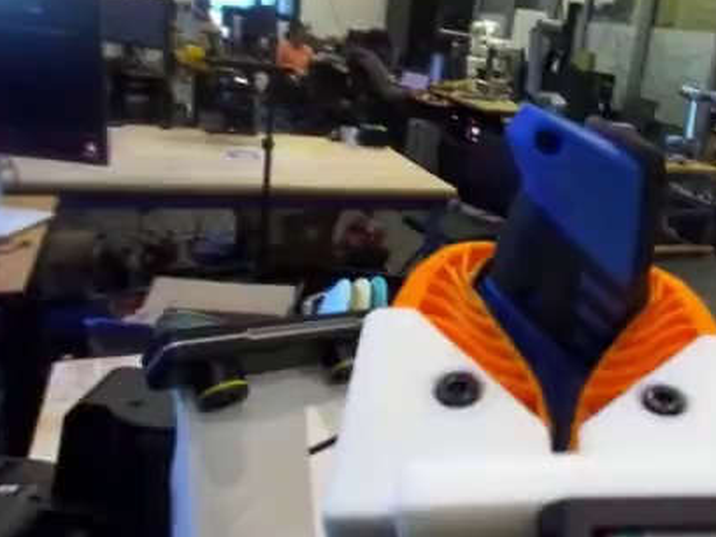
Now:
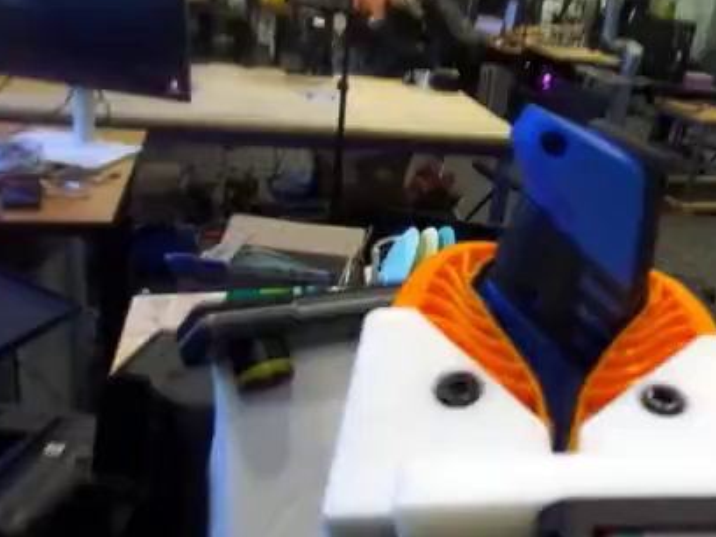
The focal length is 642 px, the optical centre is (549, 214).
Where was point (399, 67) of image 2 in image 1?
[324, 124]
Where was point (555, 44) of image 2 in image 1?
[481, 98]
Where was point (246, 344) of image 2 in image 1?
[207, 368]
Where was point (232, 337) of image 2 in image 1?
[194, 362]
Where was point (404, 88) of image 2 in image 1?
[330, 145]
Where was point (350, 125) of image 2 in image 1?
[276, 183]
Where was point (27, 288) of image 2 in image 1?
out of view
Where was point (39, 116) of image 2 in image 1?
out of view
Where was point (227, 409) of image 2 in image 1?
[188, 426]
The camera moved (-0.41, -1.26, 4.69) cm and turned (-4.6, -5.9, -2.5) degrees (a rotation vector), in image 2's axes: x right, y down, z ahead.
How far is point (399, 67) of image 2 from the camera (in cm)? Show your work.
Match in image 1: (324, 124)
Lens distortion: small
With the camera's turn undone = (324, 124) rotated by (4.6, 5.9, 2.5) degrees = (398, 66)
Shift in x = 398 − 399 = -1 px, too small to triangulate
Depth ≈ 355.4 cm
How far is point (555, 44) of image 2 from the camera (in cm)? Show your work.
Match in image 1: (481, 98)
Lens distortion: small
With the camera's turn undone = (481, 98) rotated by (4.6, 5.9, 2.5) degrees = (553, 43)
Shift in x = 553 − 555 = -2 px, too small to triangulate
Depth ≈ 407.8 cm
